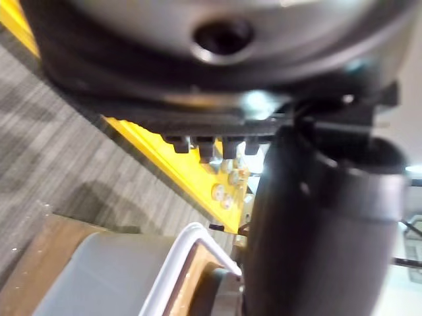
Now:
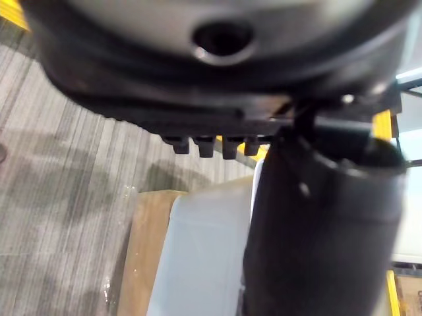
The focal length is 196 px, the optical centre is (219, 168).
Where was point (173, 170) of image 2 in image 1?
[107, 196]
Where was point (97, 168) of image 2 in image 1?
[12, 172]
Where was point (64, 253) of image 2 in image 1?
out of view
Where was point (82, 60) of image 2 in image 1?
on the gripper
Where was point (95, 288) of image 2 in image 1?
out of view
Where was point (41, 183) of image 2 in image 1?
out of view
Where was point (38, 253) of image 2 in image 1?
out of view
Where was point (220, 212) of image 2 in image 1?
[126, 272]
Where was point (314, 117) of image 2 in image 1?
on the gripper
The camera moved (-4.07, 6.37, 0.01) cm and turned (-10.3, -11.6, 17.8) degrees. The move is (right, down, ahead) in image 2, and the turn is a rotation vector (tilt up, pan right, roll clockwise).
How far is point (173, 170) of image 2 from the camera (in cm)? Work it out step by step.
In image 1: (107, 196)
Lens distortion: small
With the camera's turn undone = (107, 196) rotated by (10.3, 11.6, -17.8) degrees = (163, 184)
Parallax in y = 184 - 170 = 14 px
Pixels from centre = 184 - 168 = 16 px
Depth = (focal length × move down - pixels from centre × move ahead) / parallax = (196 × 6.37 - 16 × 0.01) / 14 = (1248.52 - 0.16) / 14 = 1248.36 / 14 = 89.2 cm
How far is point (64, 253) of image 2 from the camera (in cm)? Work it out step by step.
In image 1: out of view, so can't triangulate
Estimated depth ≈ 55.7 cm
